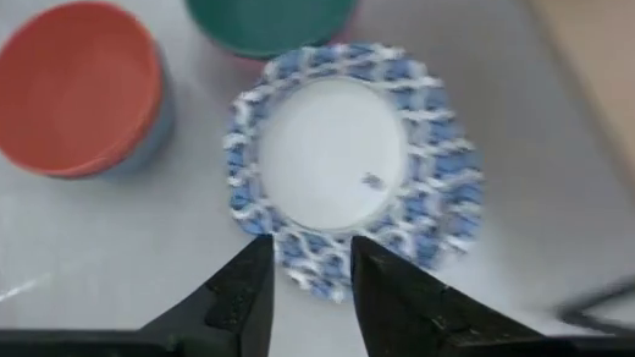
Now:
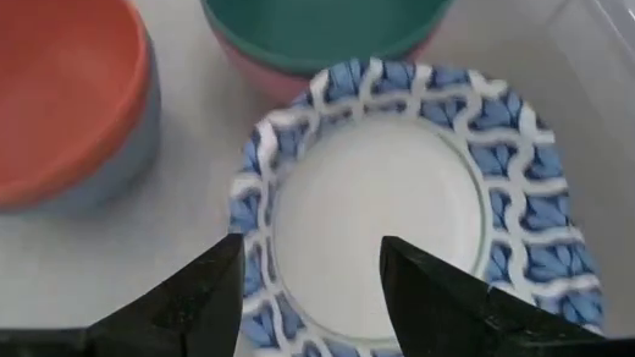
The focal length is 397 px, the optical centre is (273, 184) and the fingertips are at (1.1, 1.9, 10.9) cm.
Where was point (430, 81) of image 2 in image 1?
[348, 54]
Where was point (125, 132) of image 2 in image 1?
[153, 118]
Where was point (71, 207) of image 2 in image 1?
[124, 171]
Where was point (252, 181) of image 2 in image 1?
[237, 138]
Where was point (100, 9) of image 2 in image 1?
[116, 26]
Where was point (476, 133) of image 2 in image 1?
[388, 82]
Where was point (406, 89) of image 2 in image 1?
[333, 61]
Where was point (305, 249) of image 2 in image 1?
[284, 175]
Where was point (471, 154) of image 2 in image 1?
[388, 96]
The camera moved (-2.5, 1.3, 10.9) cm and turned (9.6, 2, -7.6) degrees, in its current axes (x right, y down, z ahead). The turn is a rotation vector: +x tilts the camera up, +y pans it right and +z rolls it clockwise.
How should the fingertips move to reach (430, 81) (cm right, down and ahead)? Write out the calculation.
In image 1: (348, 54)
Lens distortion: small
With the camera's turn undone = (348, 54) rotated by (-9.6, -2, 7.6) degrees = (343, 134)
Shift in x = 343 - 430 = -87 px
Pixels from centre = 343 - 273 = 70 px
Depth = (focal length * move right - pixels from centre * move ahead) / shift = (397 * (-2.5) - 70 * 10.9) / (-87) = (-992.5 - 763) / (-87) = -1755.5 / (-87) = 20.2 cm
Right of the camera = (x - centre x) * depth / focal length = (430 - 273) * 20.2 / 397 = 8.0 cm
Down from the camera = (y - centre y) * depth / focal length = (81 - 184) * 20.2 / 397 = -5.2 cm
From the fingertips = (right, down, depth) - fingertips = (8.0, -5.2, 20.2) - (1.1, 1.9, 10.9) = (6.9, -7.1, 9.3) cm
Between the fingers? no
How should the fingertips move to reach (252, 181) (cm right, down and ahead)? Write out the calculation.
In image 1: (237, 138)
Lens distortion: small
With the camera's turn undone = (237, 138) rotated by (-9.6, -2, 7.6) degrees = (225, 199)
Shift in x = 225 - 252 = -27 px
Pixels from centre = 225 - 273 = -48 px
Depth = (focal length * move right - pixels from centre * move ahead) / shift = (397 * (-2.5) - (-48) * 10.9) / (-27) = (-992.5 - (-523.2)) / (-27) = -469.3 / (-27) = 17.4 cm
Right of the camera = (x - centre x) * depth / focal length = (252 - 273) * 17.4 / 397 = -0.9 cm
Down from the camera = (y - centre y) * depth / focal length = (181 - 184) * 17.4 / 397 = -0.1 cm
From the fingertips = (right, down, depth) - fingertips = (-0.9, -0.1, 17.4) - (1.1, 1.9, 10.9) = (-2.0, -2.0, 6.5) cm
Between the fingers? no
